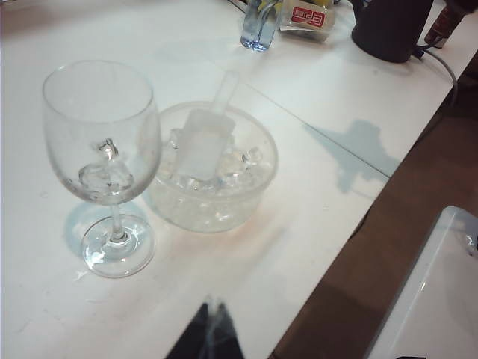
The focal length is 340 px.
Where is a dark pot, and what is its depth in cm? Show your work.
Position in the image: (388, 26)
Edge pixels: (352, 31), (421, 31)
Size in the image = 421 - 352 = 69 px
Actual size ≈ 15.0 cm
Distance from the camera = focal length × actual size / size in the image = 340 × 15.0 / 69 = 73.9 cm
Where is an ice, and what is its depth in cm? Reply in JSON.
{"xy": [233, 161], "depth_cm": 42.3}
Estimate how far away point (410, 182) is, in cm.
159.4
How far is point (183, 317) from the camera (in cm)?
32.8
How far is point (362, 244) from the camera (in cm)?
130.3
